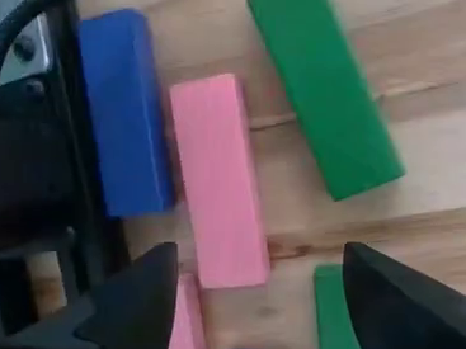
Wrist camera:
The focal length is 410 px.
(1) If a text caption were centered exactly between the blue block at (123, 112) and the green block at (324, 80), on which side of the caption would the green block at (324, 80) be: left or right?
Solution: right
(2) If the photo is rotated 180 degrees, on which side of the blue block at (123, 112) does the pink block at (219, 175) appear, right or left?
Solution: left
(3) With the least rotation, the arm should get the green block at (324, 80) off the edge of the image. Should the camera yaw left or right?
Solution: left
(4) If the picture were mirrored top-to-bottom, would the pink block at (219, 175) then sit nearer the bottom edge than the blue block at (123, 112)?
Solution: no
